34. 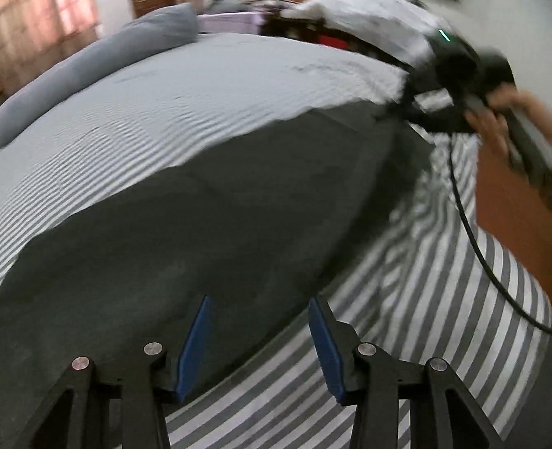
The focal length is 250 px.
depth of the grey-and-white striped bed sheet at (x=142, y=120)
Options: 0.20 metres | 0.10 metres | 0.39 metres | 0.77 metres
0.39 metres
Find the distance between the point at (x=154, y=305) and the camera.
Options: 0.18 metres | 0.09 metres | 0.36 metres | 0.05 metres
0.18 metres
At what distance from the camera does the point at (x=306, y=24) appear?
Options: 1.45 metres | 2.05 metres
1.45 metres
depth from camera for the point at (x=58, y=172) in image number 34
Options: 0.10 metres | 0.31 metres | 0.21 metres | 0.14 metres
0.31 metres
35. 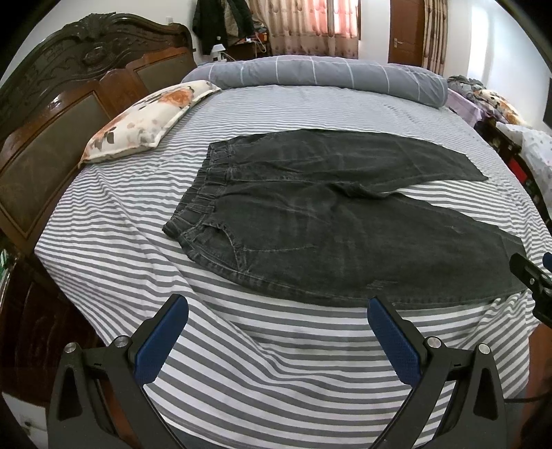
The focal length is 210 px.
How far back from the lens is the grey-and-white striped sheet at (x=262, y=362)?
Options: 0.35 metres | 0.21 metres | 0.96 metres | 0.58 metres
0.21 metres
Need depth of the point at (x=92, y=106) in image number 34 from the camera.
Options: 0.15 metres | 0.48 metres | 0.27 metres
0.48 metres
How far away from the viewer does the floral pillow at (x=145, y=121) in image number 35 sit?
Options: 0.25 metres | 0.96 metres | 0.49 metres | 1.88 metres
0.49 metres
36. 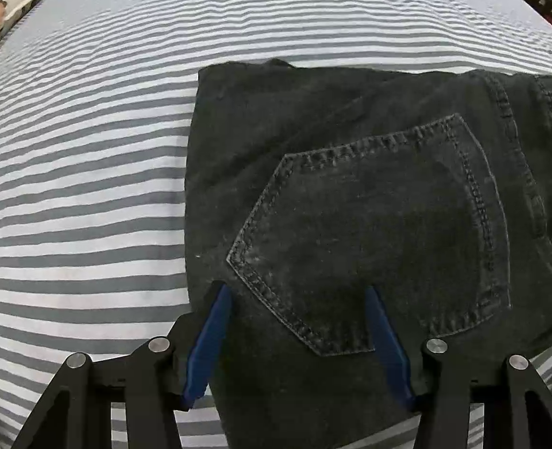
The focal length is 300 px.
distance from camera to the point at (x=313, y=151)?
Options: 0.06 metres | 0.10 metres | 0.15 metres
0.15 metres
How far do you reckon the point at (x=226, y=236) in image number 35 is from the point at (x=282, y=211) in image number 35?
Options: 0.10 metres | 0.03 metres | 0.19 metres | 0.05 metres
0.10 metres
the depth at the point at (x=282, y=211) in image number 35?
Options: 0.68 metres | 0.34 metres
0.34 metres
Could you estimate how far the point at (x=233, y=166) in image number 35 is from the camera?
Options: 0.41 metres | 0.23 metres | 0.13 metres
0.41 metres
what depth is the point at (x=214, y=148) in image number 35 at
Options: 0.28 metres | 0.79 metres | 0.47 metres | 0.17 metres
0.47 metres
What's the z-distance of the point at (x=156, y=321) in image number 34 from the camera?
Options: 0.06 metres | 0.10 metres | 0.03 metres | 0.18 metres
0.18 metres
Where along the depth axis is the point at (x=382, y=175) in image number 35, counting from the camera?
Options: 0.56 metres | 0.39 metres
0.39 metres
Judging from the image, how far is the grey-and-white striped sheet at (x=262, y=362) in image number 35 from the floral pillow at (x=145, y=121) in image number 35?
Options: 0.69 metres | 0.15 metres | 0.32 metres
0.69 metres
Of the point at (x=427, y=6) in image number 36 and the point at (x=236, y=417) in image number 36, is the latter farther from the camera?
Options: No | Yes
No
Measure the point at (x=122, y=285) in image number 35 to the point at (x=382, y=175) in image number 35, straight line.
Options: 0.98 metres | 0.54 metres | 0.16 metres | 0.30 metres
0.54 metres
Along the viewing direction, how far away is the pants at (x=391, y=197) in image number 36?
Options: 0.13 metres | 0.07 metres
0.13 metres
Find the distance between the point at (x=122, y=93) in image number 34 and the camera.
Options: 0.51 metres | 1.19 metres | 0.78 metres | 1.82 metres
0.51 metres
